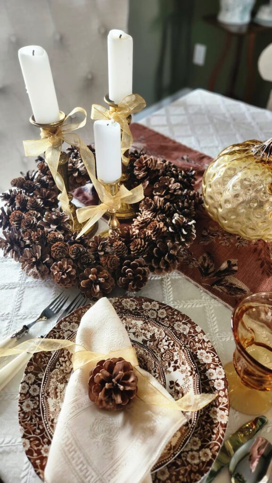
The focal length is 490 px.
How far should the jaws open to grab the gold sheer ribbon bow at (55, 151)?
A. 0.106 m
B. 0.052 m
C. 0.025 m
A. 0.106 m
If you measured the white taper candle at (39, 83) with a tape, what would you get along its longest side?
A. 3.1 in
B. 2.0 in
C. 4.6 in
C. 4.6 in
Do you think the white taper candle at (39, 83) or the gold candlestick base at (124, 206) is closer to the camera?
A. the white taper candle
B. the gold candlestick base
A. the white taper candle
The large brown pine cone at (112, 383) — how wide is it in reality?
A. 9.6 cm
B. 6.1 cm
B. 6.1 cm
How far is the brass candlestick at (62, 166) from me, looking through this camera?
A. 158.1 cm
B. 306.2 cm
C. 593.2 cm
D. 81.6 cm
D. 81.6 cm
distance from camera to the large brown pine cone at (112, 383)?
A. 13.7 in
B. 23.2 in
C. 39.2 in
B. 23.2 in
